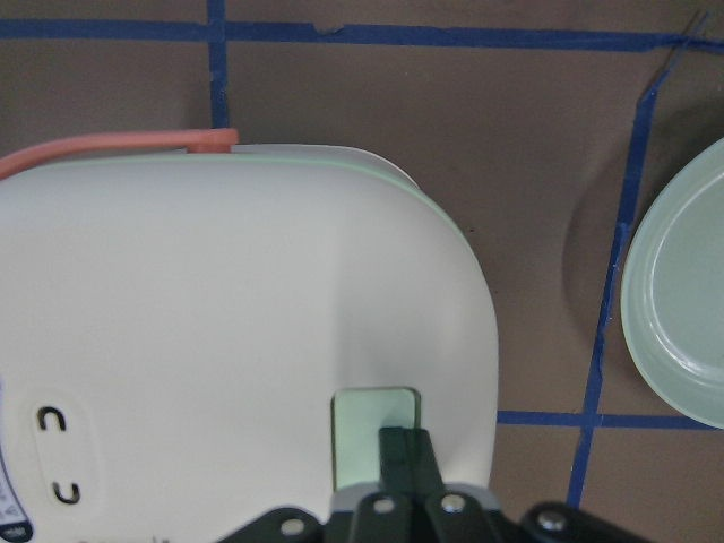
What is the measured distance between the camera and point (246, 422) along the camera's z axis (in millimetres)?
156

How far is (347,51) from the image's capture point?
0.296 metres

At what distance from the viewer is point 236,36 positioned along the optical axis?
0.294 metres

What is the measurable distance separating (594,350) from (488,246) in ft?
0.335

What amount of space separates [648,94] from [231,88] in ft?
0.784

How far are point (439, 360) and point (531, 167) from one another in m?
0.199

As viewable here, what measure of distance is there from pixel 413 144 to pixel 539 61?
8.3 cm

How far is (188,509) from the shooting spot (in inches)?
6.49

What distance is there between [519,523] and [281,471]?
0.258ft

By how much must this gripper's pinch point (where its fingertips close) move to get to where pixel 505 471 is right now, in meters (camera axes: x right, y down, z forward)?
(0.088, 0.084, 0.214)

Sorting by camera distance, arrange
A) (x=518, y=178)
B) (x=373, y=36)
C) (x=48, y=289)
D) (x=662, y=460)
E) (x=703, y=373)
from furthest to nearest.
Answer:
1. (x=662, y=460)
2. (x=703, y=373)
3. (x=518, y=178)
4. (x=373, y=36)
5. (x=48, y=289)

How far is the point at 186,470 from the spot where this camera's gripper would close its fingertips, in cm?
6.6

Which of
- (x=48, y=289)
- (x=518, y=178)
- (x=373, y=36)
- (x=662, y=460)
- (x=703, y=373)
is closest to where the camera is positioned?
(x=48, y=289)

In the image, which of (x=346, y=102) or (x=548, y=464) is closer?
(x=346, y=102)

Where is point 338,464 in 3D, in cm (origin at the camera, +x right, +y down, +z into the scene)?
(-0.8, 5.8, 15.9)

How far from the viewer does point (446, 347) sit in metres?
0.152

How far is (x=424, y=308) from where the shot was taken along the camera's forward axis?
0.149 metres

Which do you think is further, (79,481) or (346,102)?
(346,102)

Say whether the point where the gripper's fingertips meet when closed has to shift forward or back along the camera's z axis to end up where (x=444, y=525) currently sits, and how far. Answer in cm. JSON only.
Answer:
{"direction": "back", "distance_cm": 5.3}

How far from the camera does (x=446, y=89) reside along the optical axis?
11.85 inches

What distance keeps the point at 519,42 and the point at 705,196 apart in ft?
0.461

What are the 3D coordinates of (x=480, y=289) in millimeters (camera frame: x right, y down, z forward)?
(35, 5, 158)

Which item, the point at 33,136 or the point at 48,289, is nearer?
the point at 48,289

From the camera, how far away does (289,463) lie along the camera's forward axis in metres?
0.160

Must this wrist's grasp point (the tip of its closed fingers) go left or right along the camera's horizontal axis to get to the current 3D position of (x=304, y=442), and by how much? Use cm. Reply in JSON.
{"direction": "left", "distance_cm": 3.0}

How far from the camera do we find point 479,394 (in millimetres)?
159

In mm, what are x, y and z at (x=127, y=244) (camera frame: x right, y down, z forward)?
(-65, -7, 144)
